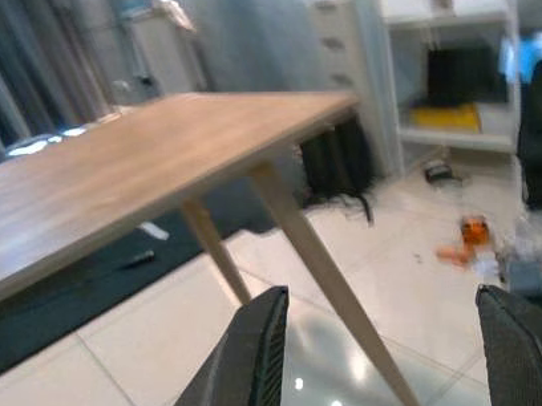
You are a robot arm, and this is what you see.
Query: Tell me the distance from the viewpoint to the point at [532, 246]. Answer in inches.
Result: 51.9 inches.
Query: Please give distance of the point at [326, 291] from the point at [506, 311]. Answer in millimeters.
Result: 773 millimeters.
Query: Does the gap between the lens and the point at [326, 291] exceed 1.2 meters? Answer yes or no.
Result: No.
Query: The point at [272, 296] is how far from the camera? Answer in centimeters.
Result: 11.1 centimeters.
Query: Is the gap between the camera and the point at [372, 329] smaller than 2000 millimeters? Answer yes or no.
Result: Yes.
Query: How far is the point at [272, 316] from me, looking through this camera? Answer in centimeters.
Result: 9.7 centimeters.
